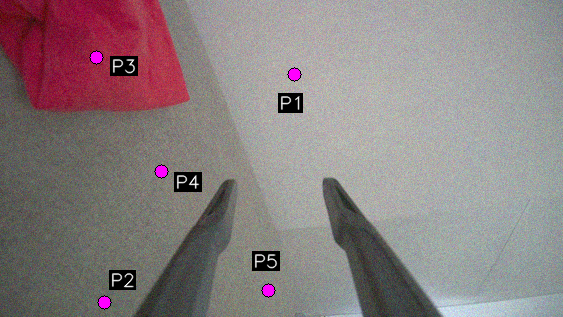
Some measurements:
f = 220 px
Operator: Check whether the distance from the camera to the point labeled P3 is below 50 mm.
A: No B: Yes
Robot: A
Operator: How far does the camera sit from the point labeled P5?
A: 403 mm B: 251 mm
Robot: A
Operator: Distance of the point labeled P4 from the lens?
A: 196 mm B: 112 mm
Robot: A
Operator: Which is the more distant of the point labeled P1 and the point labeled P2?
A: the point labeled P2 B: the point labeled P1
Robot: B
